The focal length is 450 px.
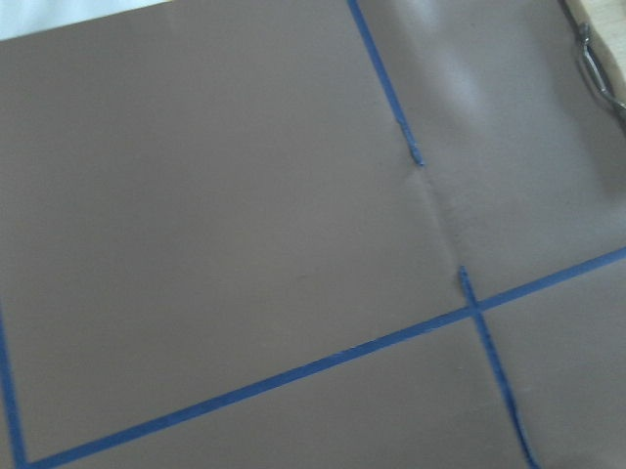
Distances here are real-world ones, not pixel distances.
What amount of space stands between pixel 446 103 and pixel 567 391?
30.1 centimetres

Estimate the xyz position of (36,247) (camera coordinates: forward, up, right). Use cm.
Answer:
(39.8, -0.9, -24.3)

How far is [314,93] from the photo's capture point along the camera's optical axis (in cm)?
46.0

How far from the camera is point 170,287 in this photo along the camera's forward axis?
40.1cm

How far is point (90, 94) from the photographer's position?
0.44 metres

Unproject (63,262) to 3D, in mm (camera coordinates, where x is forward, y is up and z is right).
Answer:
(398, -22, -219)

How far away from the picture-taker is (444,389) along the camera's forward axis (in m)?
0.40

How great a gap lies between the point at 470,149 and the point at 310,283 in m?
0.21

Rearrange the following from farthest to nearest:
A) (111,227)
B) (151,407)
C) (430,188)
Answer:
(430,188)
(111,227)
(151,407)

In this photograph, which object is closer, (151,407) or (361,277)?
(151,407)

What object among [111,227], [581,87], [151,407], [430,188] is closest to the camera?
[151,407]

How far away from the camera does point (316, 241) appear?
1.392 feet

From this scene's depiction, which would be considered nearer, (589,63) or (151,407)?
(151,407)

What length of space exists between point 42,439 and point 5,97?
0.31 metres

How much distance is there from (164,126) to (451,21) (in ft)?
1.07

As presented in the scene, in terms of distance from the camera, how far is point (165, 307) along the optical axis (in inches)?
15.63

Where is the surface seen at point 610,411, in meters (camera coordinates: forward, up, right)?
(0.414, -0.160, 0.272)

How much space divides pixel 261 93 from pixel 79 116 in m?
0.17

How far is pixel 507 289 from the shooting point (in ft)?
1.41

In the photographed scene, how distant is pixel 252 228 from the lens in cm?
42.2

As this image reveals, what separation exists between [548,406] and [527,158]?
24.1cm

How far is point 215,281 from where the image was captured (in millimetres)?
407
